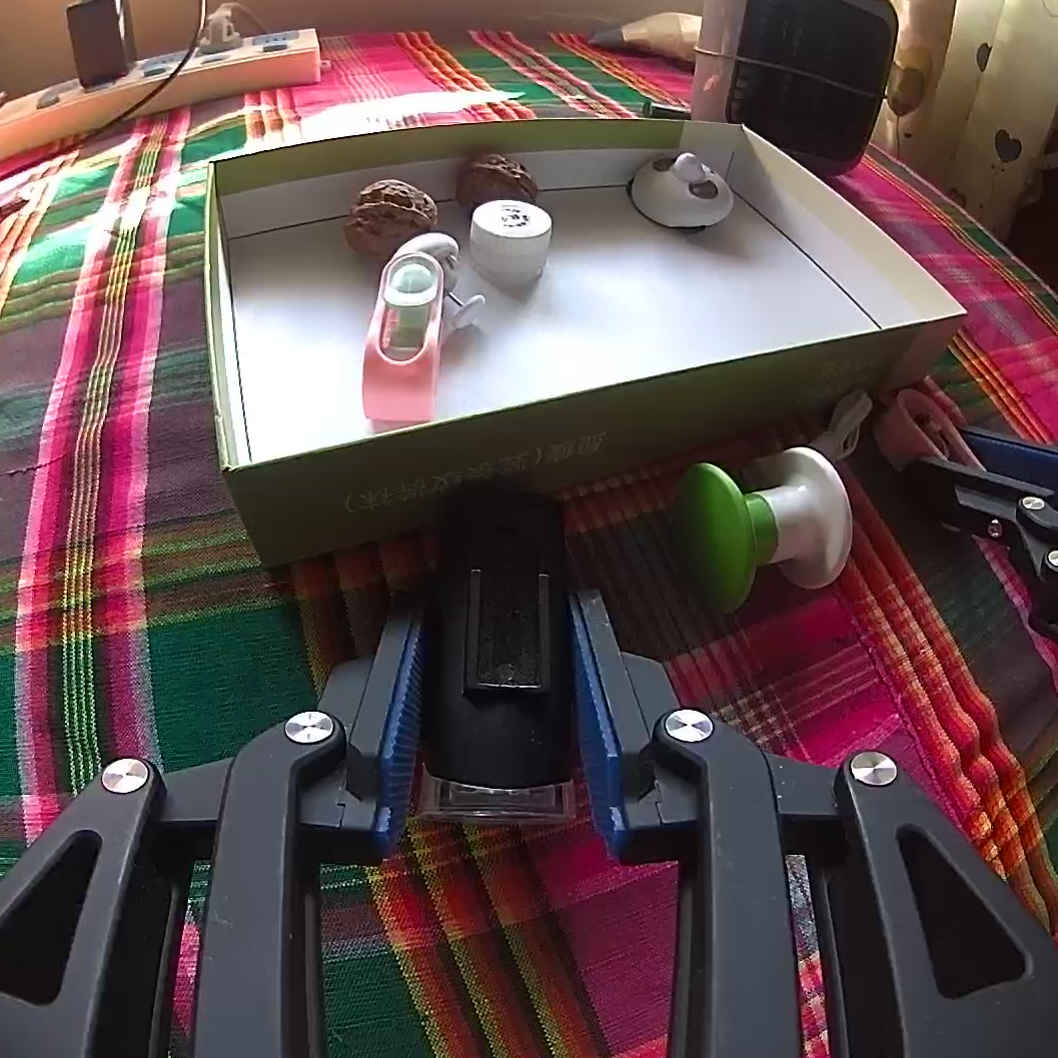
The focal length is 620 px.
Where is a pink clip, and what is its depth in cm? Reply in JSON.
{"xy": [406, 321], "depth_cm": 15.4}
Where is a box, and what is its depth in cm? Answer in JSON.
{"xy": [652, 344], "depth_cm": 19.1}
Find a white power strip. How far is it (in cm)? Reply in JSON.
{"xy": [279, 59], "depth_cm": 32.1}
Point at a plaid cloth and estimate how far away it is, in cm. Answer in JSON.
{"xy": [1, 584], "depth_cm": 12.0}
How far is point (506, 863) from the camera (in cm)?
9.8
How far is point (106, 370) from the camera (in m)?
0.17
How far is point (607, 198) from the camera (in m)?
0.25
